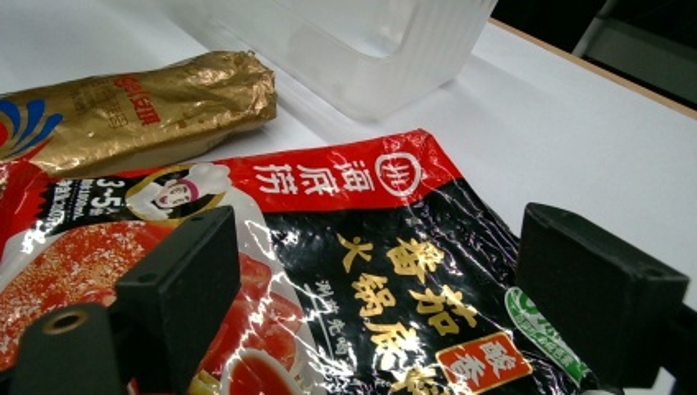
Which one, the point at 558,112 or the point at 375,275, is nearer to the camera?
the point at 375,275

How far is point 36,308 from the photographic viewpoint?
0.110 metres

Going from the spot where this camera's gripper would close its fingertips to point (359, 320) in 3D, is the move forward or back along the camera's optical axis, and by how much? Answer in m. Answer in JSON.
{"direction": "forward", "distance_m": 0.025}

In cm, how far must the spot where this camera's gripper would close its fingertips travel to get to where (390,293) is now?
4.9

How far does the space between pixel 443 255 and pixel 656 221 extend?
172 mm

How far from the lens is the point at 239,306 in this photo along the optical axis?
12.6 cm

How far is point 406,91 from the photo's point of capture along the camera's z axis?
25.8cm

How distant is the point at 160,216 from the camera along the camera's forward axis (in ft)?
0.449

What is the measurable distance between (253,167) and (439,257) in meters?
0.093

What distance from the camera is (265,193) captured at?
0.153 meters

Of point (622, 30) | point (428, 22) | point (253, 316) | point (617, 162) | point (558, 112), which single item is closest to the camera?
point (253, 316)

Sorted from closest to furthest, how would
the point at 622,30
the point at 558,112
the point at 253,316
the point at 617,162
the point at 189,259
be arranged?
the point at 189,259 < the point at 253,316 < the point at 617,162 < the point at 558,112 < the point at 622,30

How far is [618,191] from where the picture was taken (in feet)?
0.803

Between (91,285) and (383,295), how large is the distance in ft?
0.338

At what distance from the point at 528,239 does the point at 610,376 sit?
32 millimetres

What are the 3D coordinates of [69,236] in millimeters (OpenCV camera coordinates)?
(-97, 14, 124)

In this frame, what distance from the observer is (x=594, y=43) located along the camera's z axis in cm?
141.4

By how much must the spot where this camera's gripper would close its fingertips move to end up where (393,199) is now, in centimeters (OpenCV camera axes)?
(1.4, -0.5, 6.7)

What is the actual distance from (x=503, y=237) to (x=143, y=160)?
0.604 ft

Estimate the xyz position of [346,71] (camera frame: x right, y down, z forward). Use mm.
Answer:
(-1, -81, 229)

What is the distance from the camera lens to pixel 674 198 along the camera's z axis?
0.815ft

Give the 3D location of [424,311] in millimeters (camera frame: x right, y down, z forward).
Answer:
(31, 46, 143)

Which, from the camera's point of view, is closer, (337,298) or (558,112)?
(337,298)

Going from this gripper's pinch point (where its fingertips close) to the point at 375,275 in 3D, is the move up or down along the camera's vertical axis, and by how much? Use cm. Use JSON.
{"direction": "down", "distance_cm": 2.7}

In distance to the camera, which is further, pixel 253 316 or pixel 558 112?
pixel 558 112

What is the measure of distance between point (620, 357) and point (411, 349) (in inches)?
2.96

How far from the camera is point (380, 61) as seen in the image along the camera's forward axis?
0.693 feet
